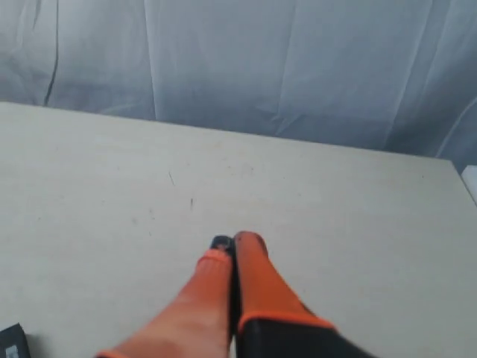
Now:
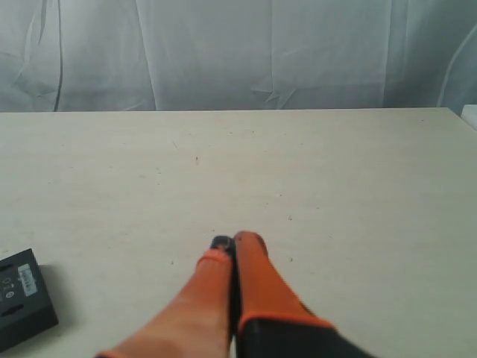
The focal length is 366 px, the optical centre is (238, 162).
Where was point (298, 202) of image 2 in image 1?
[287, 278]
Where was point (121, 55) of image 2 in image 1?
[123, 55]
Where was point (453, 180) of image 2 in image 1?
[440, 269]
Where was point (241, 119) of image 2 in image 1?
[241, 149]
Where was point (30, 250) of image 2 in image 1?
[17, 325]
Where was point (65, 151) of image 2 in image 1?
[57, 170]
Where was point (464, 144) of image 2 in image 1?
[458, 219]
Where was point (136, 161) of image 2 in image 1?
[129, 196]
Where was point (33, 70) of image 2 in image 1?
[26, 54]
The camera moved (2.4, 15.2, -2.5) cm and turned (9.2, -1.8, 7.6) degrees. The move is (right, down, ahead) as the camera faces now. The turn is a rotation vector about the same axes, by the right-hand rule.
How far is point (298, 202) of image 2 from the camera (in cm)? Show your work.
Match in image 1: (287, 278)
Lens distortion: small
Without the rotation = (287, 278) rotated by (-9.2, 1.8, -7.6) degrees = (323, 338)
Parallax in y = 338 − 202 = 136 px
Pixels from centre = 338 − 162 = 176 px
Depth = (focal length × move down − pixels from centre × move ahead) ÷ parallax = (366 × 15.2 − 176 × (-2.5)) ÷ 136 = (5563.2 − (-440)) ÷ 136 = 6003.2 ÷ 136 = 44.1 cm
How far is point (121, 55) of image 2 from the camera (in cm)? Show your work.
Match in image 1: (123, 55)
Lens distortion: small
Without the rotation = (123, 55) rotated by (-9.2, 1.8, -7.6) degrees = (130, 132)
Parallax in y = 132 − 55 = 77 px
Pixels from centre = 132 − 162 = -30 px
Depth = (focal length × move down − pixels from centre × move ahead) ÷ parallax = (366 × 15.2 − (-30) × (-2.5)) ÷ 77 = (5563.2 − 75) ÷ 77 = 5488.2 ÷ 77 = 71.3 cm
